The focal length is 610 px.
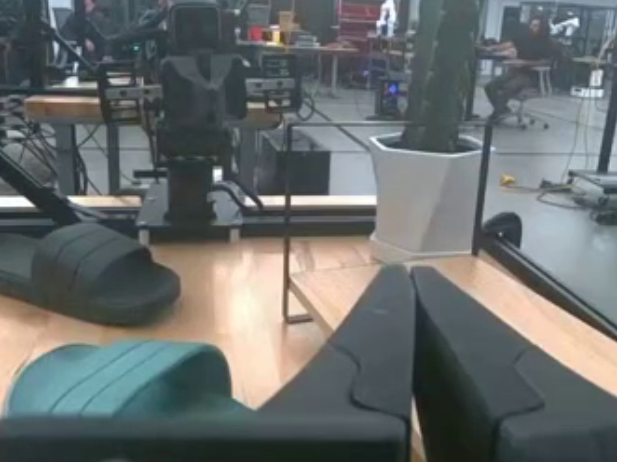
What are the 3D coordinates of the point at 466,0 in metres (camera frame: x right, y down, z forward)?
(0.169, -0.245, 0.621)

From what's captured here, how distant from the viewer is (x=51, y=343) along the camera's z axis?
0.517 metres

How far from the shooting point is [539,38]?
474.9cm

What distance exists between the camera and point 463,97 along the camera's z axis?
654 millimetres

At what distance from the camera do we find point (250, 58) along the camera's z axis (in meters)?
0.619

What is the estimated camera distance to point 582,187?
4300 mm

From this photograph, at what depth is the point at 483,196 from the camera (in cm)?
67.2

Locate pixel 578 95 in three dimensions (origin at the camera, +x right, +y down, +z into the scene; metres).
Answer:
(2.271, -1.136, 4.862)

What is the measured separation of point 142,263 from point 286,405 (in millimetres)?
551

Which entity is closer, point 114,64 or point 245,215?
point 114,64

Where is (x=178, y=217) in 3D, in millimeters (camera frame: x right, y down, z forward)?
(-161, -19, 766)

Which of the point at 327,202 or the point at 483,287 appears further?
the point at 327,202

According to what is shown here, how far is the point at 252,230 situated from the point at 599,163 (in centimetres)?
444.4

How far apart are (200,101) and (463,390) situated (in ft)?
1.648

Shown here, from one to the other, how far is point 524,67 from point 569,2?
69.0cm

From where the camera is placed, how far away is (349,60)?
16.112 ft

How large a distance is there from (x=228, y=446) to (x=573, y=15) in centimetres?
545.6

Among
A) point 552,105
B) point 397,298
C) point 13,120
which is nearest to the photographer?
point 397,298

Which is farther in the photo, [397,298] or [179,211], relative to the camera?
[179,211]

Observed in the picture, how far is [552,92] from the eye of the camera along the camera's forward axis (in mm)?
4932

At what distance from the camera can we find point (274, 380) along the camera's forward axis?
0.475m

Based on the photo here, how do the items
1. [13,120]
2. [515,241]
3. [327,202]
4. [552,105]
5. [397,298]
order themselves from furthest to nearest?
[552,105] → [13,120] → [327,202] → [515,241] → [397,298]

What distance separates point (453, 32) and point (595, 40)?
189.31 inches
